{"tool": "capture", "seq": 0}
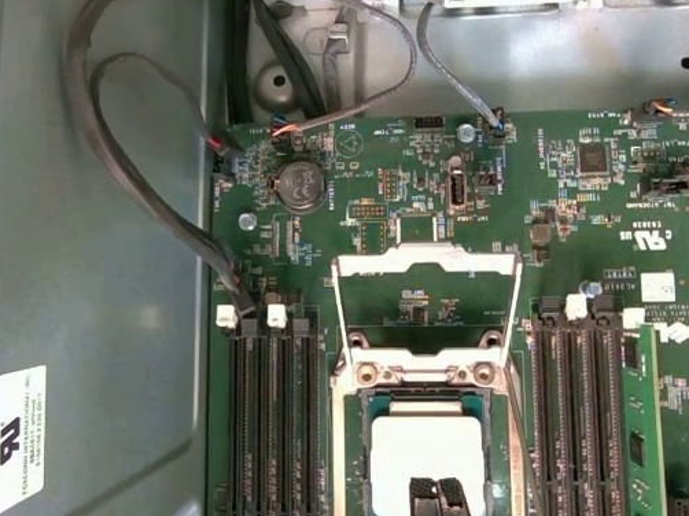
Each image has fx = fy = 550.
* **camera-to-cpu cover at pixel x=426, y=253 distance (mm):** 171
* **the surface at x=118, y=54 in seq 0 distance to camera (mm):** 159
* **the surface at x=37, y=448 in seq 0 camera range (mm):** 134
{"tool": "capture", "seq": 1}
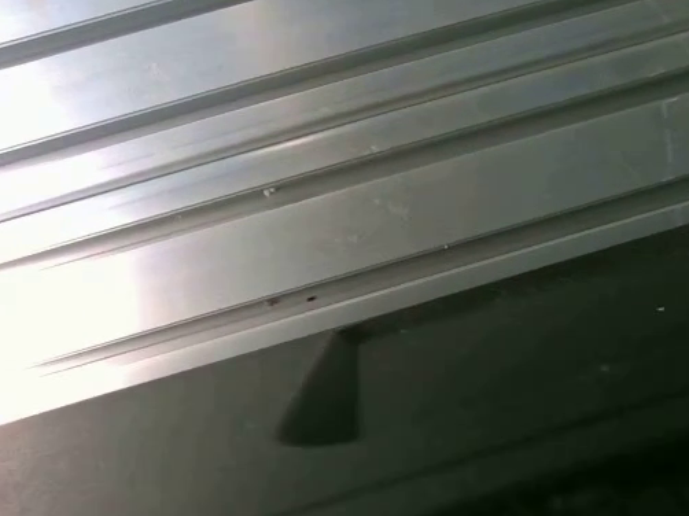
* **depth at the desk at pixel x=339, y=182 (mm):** 205
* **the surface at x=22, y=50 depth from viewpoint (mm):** 208
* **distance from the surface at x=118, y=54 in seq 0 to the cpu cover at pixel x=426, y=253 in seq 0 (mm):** 108
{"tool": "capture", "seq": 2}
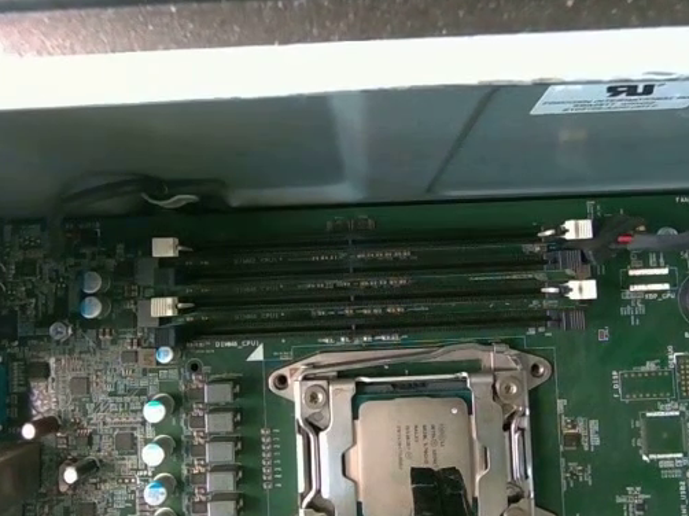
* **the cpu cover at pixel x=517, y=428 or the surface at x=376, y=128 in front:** surface at x=376, y=128
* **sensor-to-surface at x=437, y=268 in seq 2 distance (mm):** 200
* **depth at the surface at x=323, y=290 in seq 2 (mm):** 201
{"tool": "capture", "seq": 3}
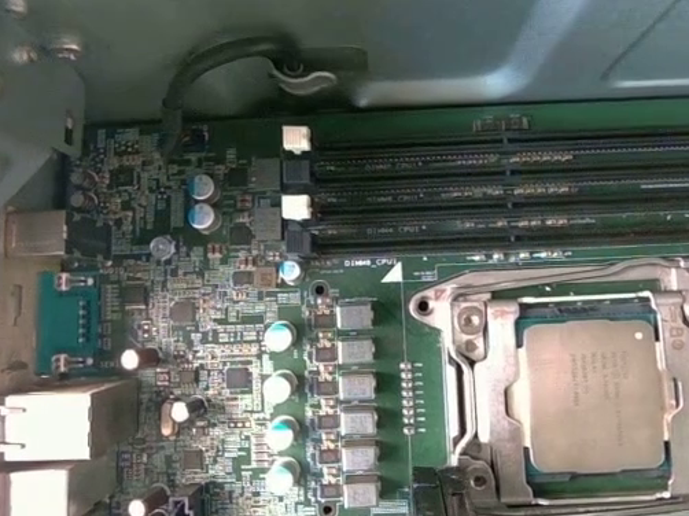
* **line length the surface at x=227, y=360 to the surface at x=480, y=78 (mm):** 116
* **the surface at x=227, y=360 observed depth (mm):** 172
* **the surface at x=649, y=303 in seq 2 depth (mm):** 198
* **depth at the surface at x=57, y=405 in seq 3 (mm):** 144
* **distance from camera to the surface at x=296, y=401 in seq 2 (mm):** 196
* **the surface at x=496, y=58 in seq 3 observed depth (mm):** 150
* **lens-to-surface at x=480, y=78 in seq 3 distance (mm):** 163
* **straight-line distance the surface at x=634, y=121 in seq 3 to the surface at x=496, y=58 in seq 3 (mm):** 54
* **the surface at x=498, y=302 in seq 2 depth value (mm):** 198
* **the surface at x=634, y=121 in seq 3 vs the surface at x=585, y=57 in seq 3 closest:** surface at x=585, y=57 in seq 3
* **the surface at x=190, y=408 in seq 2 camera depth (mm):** 203
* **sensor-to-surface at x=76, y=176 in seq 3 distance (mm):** 175
